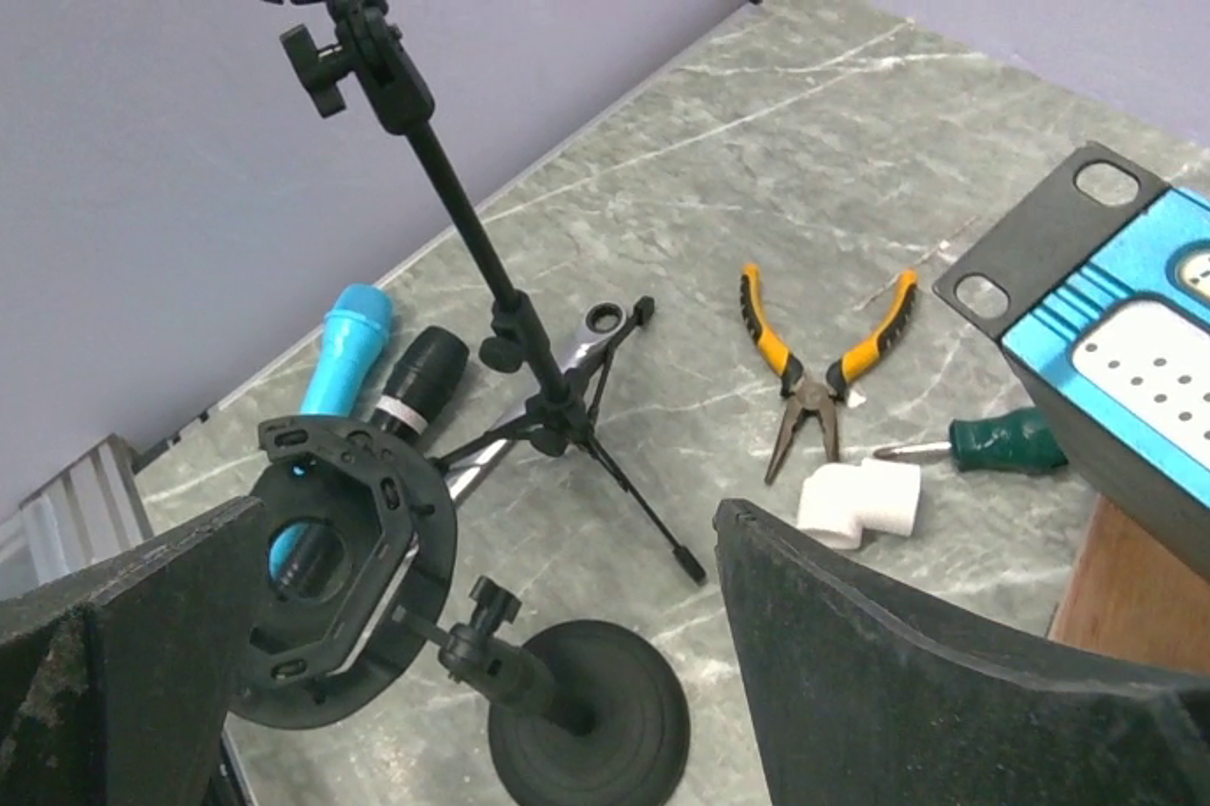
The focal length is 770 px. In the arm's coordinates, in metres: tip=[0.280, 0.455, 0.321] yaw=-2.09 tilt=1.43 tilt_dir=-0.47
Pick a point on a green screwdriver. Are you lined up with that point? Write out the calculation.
Green screwdriver: pixel (1003, 444)
Spot straight below the gripper: (689, 747)
Gap right in the image ≈ 0.181 m
Gap up in the image ≈ 0.135 m
Image right, in the arm's axes = (cos(yaw), sin(yaw)) = (cos(-2.09), sin(-2.09)) = (-0.496, -0.868)
Image up, in the arm's axes = (-sin(yaw), cos(yaw)) = (0.868, -0.496)
Move = gap right × image right + gap up × image up = 0.181 × (-0.496, -0.868) + 0.135 × (0.868, -0.496) = (0.027, -0.224) m
New position = tip + move = (0.280, 0.455) + (0.027, -0.224) = (0.307, 0.231) m
Length of the move = √(0.027² + (-0.224)²) = 0.226 m
Lined up (within 0.02 m)? 0.226 ≥ 0.02, so no
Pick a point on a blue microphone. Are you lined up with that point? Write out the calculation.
Blue microphone: pixel (356, 329)
Spot straight below the gripper: (689, 747)
Gap right in the image ≈ -0.204 m
Gap up in the image ≈ 0.285 m
Image right, in the arm's axes = (cos(yaw), sin(yaw)) = (cos(-2.09), sin(-2.09)) = (-0.496, -0.868)
Image up, in the arm's axes = (-sin(yaw), cos(yaw)) = (0.868, -0.496)
Move = gap right × image right + gap up × image up = -0.204 × (-0.496, -0.868) + 0.285 × (0.868, -0.496) = (0.349, 0.036) m
New position = tip + move = (0.280, 0.455) + (0.349, 0.036) = (0.629, 0.491) m
Length of the move = √(0.349² + 0.036²) = 0.351 m
Lined up (within 0.02 m)? 0.351 ≥ 0.02, so no
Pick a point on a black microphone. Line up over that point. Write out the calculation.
Black microphone: pixel (422, 382)
Spot straight below the gripper: (689, 747)
Gap right in the image ≈ -0.149 m
Gap up in the image ≈ 0.231 m
Image right, in the arm's axes = (cos(yaw), sin(yaw)) = (cos(-2.09), sin(-2.09)) = (-0.496, -0.868)
Image up, in the arm's axes = (-sin(yaw), cos(yaw)) = (0.868, -0.496)
Move = gap right × image right + gap up × image up = -0.149 × (-0.496, -0.868) + 0.231 × (0.868, -0.496) = (0.274, 0.015) m
New position = tip + move = (0.280, 0.455) + (0.274, 0.015) = (0.554, 0.470) m
Length of the move = √(0.274² + 0.015²) = 0.274 m
Lined up before the move (within 0.02 m)? 0.274 ≥ 0.02, so no
